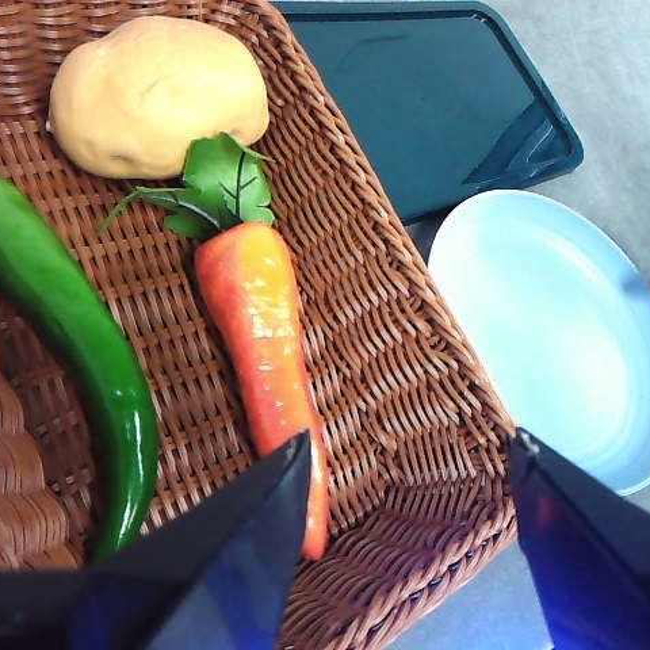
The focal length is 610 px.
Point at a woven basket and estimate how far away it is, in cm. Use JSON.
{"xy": [402, 408], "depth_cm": 29.2}
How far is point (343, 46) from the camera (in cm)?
42.0
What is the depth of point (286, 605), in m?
0.053
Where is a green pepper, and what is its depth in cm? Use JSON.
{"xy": [71, 332], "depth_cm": 22.2}
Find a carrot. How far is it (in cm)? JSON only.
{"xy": [260, 358], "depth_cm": 25.2}
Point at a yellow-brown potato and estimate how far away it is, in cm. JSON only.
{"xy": [160, 92], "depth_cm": 24.9}
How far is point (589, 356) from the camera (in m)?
0.415
